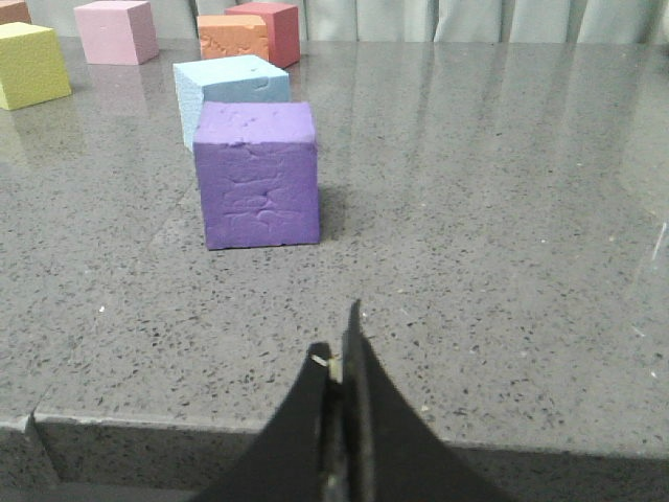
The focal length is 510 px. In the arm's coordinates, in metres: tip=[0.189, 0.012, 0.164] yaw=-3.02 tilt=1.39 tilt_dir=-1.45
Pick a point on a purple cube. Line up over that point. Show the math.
Purple cube: pixel (258, 172)
Going straight down, the gripper lands: below the picture
Error right in the picture ≈ -0.038 m
Error up in the picture ≈ 0.147 m
Picture right, in the arm's axes = (cos(yaw), sin(yaw)) = (cos(-3.02), sin(-3.02)) = (-0.993, -0.121)
Picture up, in the arm's axes = (-sin(yaw), cos(yaw)) = (0.121, -0.993)
Move = error right · picture right + error up · picture up = -0.038 · (-0.993, -0.121) + 0.147 · (0.121, -0.993) = (0.056, -0.141) m
Target = tip + move = (0.189, 0.012) + (0.056, -0.141) = (0.245, -0.129) m
Length of the move = √(0.056² + (-0.141)²) = 0.152 m
Lined up to begin with (within 0.02 m)? 0.152 ≥ 0.02, so no
